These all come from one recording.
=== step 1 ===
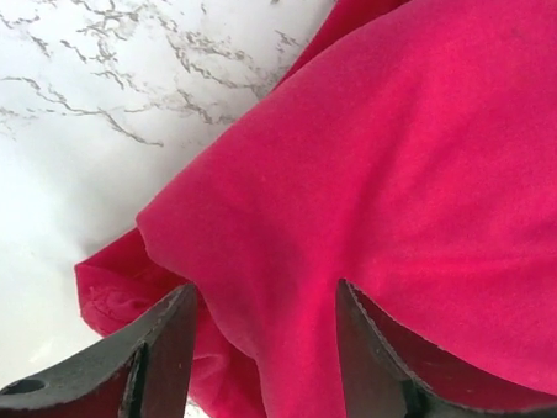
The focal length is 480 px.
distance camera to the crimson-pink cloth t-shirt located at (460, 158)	0.16 m
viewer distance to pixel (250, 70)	0.20 m
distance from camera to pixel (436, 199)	0.16 m
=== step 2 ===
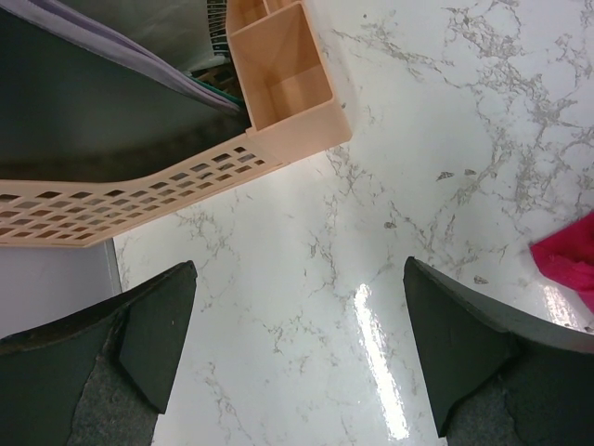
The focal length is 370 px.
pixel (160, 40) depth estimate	0.24 m
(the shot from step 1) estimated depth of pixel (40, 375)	0.08 m
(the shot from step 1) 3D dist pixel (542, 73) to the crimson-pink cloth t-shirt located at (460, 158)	0.04 m
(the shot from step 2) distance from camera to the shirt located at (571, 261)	0.27 m
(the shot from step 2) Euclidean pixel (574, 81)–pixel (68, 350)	0.37 m
